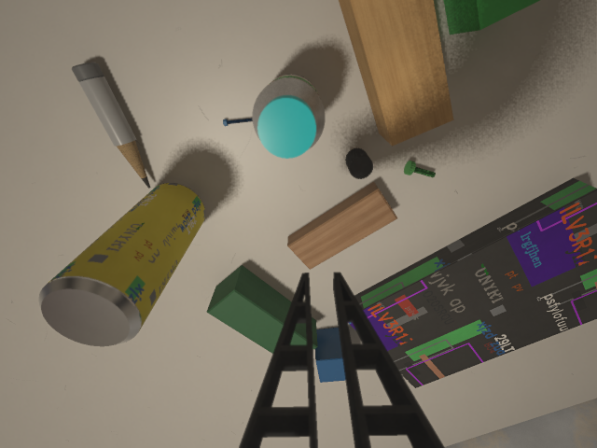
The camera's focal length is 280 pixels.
<question>Determine the left-right offset of the bottle from the fingertips.</question>
<answer>Left: 0.7 inches</answer>
<question>How far sideways must you move the gripper to be aligned with the can?</question>
<answer>Left: 4.3 inches</answer>
<question>Fingertips: closer than 2.4 inches to the block at 255,310? Yes or no?</question>
<answer>No</answer>
